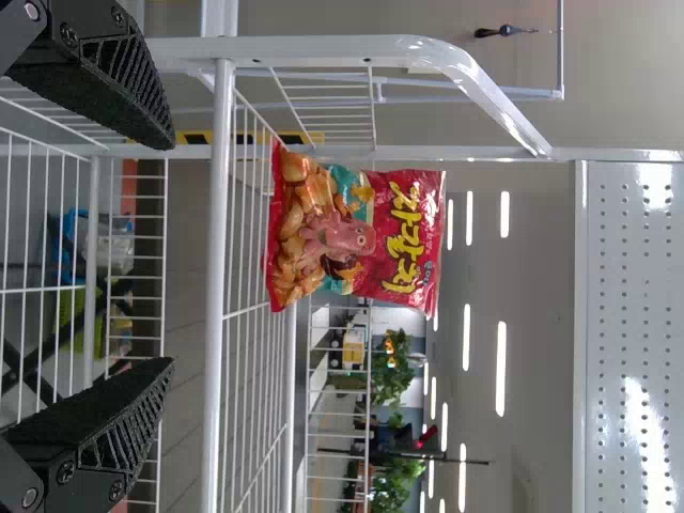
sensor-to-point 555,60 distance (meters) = 1.5
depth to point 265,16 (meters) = 1.6
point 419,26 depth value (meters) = 1.5
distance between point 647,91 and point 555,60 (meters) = 0.3
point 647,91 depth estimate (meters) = 1.4
